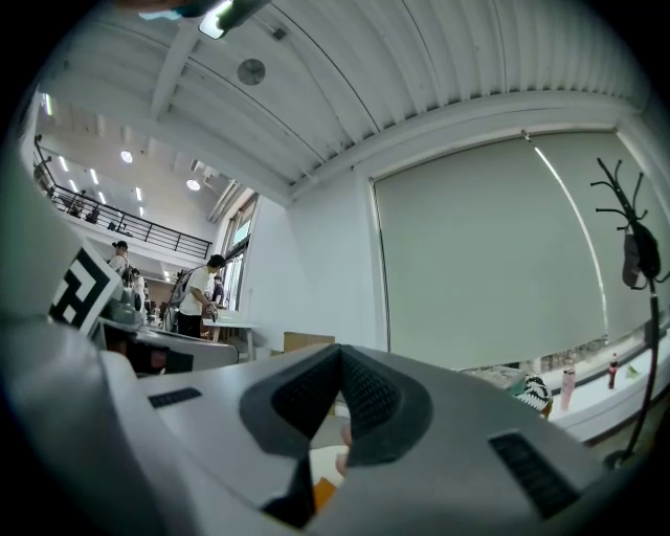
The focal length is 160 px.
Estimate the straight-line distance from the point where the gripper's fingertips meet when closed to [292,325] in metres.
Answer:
1.60

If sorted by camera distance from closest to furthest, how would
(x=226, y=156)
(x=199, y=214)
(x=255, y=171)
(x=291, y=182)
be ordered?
(x=226, y=156) → (x=255, y=171) → (x=291, y=182) → (x=199, y=214)

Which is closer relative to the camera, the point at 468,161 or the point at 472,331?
the point at 472,331

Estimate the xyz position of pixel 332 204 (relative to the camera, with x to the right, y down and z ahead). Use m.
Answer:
(-0.067, -0.679, 1.616)

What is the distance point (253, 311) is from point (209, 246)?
587.9 cm

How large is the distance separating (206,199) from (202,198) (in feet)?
0.62

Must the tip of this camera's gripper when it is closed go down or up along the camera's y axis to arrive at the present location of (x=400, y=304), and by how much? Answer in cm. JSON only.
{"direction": "down", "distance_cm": 22.1}

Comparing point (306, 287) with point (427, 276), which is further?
point (306, 287)

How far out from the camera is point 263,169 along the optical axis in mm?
1694

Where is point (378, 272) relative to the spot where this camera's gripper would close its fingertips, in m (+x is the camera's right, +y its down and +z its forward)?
(0.316, -0.021, 1.107)

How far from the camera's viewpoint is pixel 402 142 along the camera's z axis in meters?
1.25

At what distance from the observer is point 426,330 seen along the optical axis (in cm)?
100.2

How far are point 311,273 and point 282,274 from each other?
51.7cm

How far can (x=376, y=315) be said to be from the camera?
1.05 meters

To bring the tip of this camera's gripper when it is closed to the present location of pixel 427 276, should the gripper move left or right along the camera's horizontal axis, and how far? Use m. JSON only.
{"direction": "right", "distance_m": 0.663}

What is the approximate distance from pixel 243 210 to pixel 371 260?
5.56 meters

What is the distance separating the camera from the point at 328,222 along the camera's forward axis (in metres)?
1.58

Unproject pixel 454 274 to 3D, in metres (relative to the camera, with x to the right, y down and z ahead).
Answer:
(0.811, 0.044, 0.967)

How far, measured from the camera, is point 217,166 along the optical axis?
4.362ft

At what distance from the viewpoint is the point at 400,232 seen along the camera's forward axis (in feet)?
4.23

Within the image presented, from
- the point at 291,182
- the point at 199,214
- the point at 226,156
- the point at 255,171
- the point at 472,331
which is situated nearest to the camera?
the point at 472,331

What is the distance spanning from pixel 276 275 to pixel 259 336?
33.64 inches

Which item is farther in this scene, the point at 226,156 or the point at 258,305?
the point at 258,305

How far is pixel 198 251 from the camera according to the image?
534.2 centimetres

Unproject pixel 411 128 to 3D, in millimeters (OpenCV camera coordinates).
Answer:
(676, -1298, 1106)

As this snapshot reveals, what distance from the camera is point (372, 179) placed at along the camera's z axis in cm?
155.6

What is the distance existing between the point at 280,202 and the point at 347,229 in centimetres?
123.2
